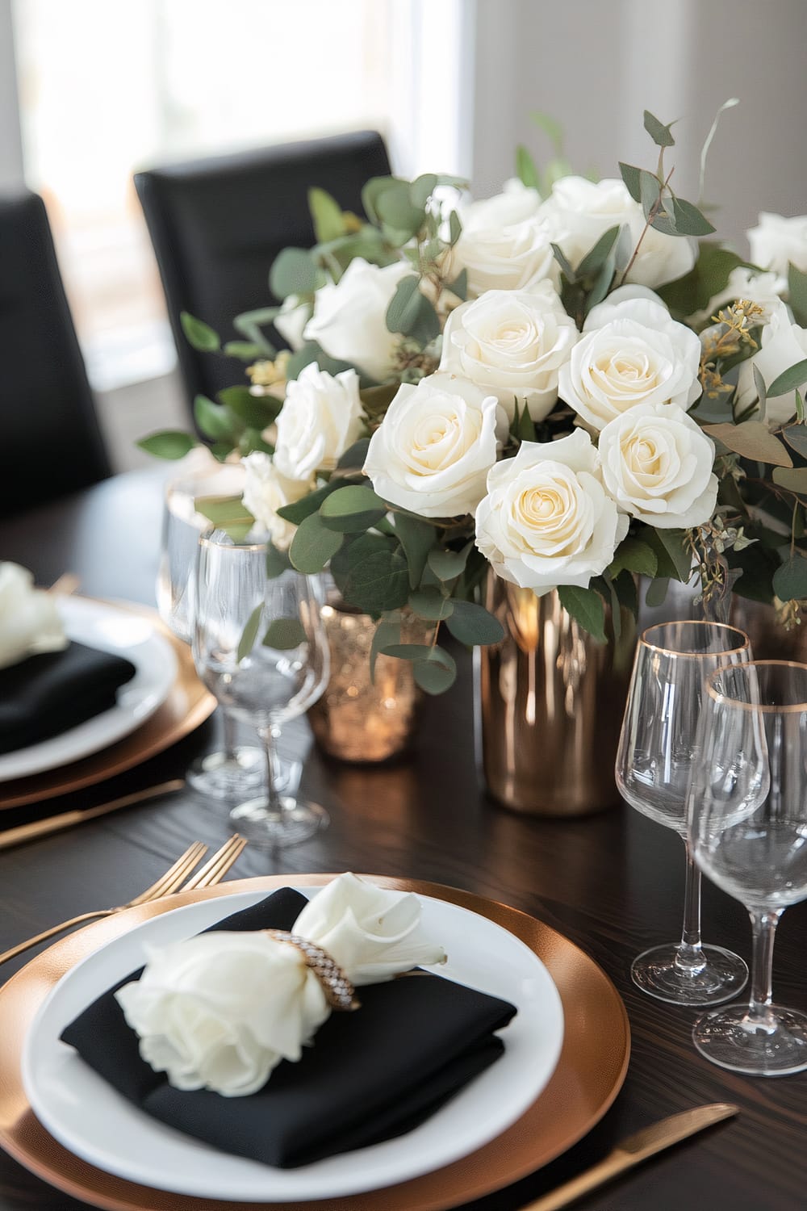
Operator: Can you tell how far the copper metallic vase @ (552, 706) is from the camera in inches? Round it. Write numbers in words.
Robot: fifty inches
Operator: How far away from the viewer does the gold napkin ring @ (321, 969) sit in inches? Round it. Write numbers in words.
Robot: thirty-eight inches
Operator: Which one is physically bigger: the black folded napkin @ (331, 1073), or the white rose on napkin @ (265, 986)?
Robot: the black folded napkin
